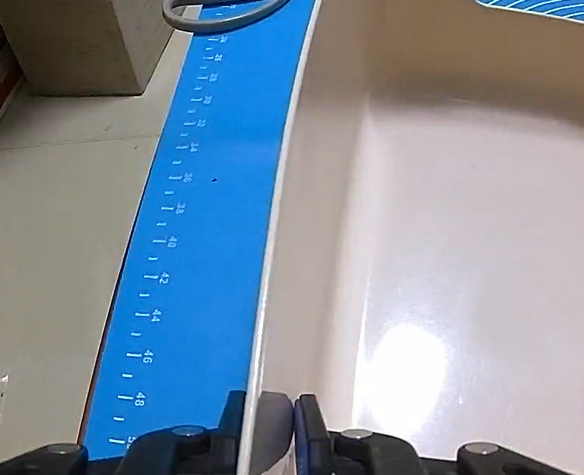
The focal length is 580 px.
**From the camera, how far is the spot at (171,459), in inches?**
approximately 3.5 in

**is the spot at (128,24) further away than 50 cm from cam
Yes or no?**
yes

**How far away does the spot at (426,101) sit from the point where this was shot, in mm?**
approximately 306 mm

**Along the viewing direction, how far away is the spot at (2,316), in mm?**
approximately 755 mm

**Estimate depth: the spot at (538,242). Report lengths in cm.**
approximately 25.8 cm

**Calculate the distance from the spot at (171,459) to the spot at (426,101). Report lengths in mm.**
approximately 262 mm

